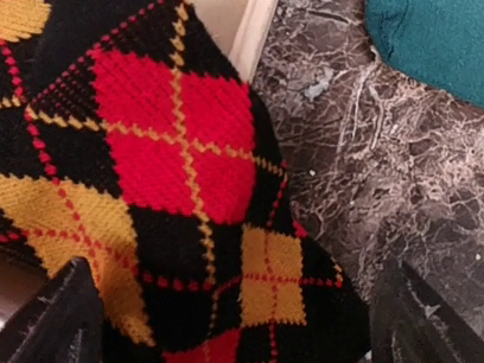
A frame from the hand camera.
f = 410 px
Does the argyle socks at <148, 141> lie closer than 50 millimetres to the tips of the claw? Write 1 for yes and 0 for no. 1
